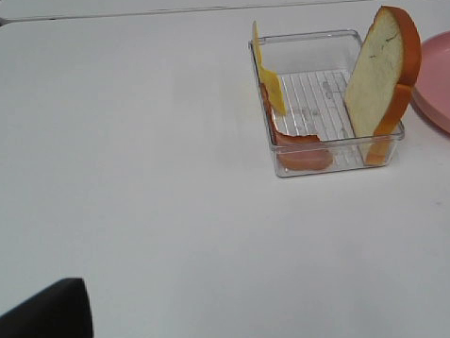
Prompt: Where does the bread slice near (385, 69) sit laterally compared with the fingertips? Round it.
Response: Should be 4 inches to the right.

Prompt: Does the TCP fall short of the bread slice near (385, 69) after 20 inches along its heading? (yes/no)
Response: No

